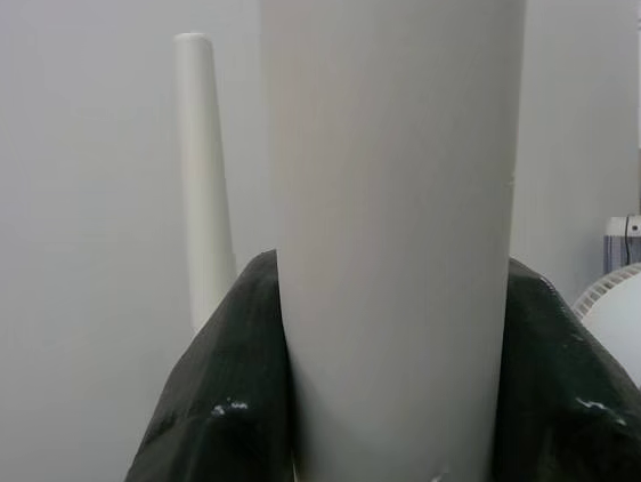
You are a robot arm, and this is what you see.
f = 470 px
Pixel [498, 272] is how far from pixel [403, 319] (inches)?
0.6
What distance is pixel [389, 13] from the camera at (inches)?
2.1
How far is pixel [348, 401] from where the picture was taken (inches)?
2.4
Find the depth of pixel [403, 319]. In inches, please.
2.2
